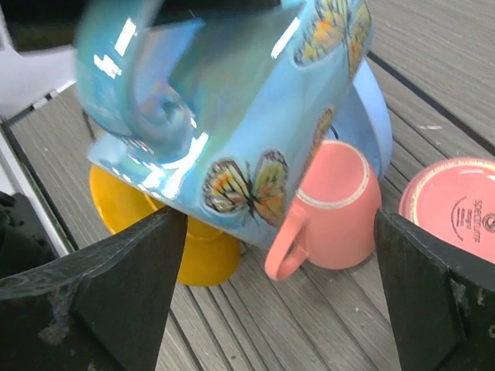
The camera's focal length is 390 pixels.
Prompt: If sunlight bounced off a mirror at the blue mug @ x=212, y=94 and landed on the salmon mug @ x=326, y=238, which way in the frame would the reflected light travel, left or right?
Response: right

Prompt: Sweeping the salmon mug @ x=326, y=238 farther from the blue mug @ x=212, y=94: fingers go on which side of the salmon mug @ x=326, y=238, left or right, in the camera view?
Response: left

Prompt: If y increases upward from the bottom of the image, is the y of the salmon mug @ x=326, y=238 minus the y of the blue mug @ x=212, y=94 negative or positive?
Response: negative

Prompt: Compared with the salmon mug @ x=326, y=238, does the blue mug @ x=212, y=94 need the focus ring turned more toward minimum focus?
Response: yes

